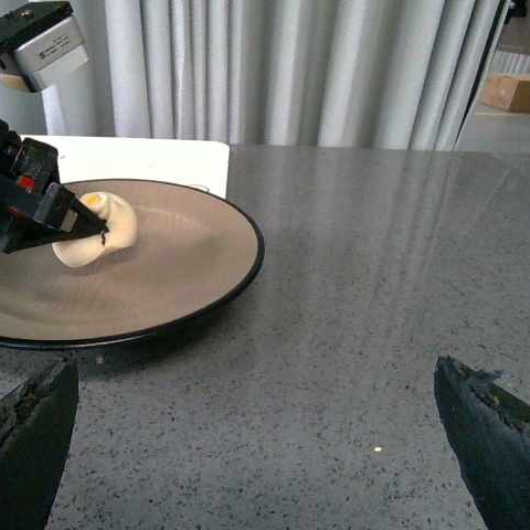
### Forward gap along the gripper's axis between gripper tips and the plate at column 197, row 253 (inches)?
8.7 in

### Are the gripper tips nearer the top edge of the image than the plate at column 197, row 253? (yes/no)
No

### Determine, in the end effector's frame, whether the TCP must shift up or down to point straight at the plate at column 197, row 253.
Down

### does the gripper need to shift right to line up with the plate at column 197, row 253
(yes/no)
No

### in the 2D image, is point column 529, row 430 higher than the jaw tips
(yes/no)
No

